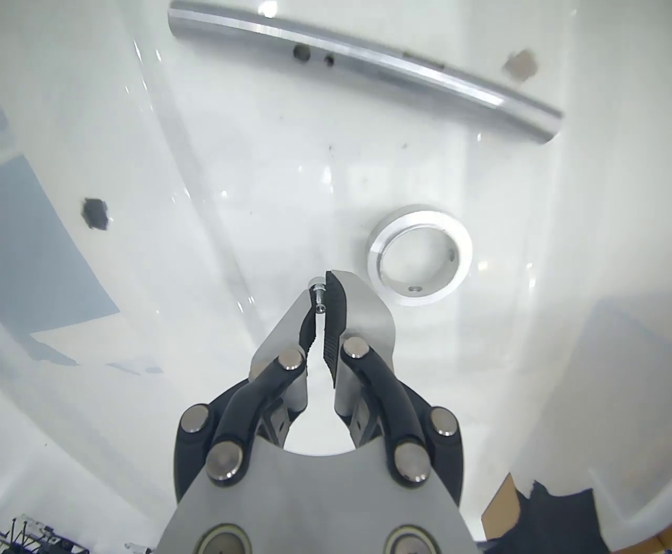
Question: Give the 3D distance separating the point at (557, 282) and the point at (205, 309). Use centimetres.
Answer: 21.8cm.

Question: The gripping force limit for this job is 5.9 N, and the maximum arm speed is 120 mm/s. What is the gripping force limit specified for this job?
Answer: 5.9 N

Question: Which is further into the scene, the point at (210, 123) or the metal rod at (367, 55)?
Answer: The point at (210, 123).

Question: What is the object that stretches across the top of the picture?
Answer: It is a long, silver-coloured metal rod or tube.

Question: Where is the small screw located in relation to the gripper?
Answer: The small screw is between the tips of the gripper's jaws.

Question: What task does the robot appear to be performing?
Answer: The gripper appears to be handling a small metal screw, possibly for an assembly task.

